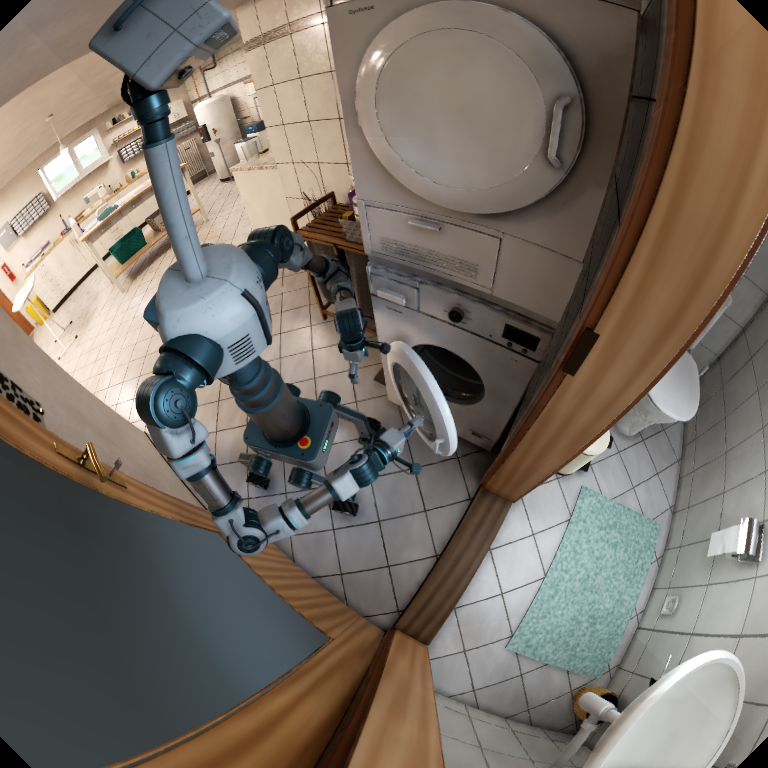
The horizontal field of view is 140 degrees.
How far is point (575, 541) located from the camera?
1.07 meters

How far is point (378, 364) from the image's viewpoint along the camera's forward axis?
169.9 centimetres

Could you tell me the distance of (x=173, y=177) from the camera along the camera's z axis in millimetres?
321

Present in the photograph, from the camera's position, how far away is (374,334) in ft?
5.67

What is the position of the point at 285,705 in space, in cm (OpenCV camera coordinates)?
(-14.9, 48.6, 27.8)

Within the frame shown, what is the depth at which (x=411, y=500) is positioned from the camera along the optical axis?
1.30 metres

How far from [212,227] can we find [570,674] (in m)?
4.79

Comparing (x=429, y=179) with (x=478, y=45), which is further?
(x=429, y=179)

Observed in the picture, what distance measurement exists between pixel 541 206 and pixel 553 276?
0.523 ft

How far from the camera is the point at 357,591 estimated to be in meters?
1.10

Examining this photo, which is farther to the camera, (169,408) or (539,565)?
(539,565)

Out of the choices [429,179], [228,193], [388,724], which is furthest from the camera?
[228,193]

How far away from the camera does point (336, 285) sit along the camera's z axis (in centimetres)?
94.0

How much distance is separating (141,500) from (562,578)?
150.8 cm

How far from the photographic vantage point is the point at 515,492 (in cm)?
110.0

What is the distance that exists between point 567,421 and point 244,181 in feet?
8.00

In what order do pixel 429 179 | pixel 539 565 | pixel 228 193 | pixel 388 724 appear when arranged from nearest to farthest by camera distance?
pixel 388 724 → pixel 429 179 → pixel 539 565 → pixel 228 193

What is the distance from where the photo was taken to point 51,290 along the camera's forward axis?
2.70 metres

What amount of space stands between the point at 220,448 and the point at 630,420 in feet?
6.92

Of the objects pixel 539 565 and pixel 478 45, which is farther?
pixel 539 565

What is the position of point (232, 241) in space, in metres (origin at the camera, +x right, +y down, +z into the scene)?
(-1.546, -1.455, 2.724)

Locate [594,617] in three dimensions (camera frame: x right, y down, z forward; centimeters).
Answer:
(90.5, 100.3, 86.6)

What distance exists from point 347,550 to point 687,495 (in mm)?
1689
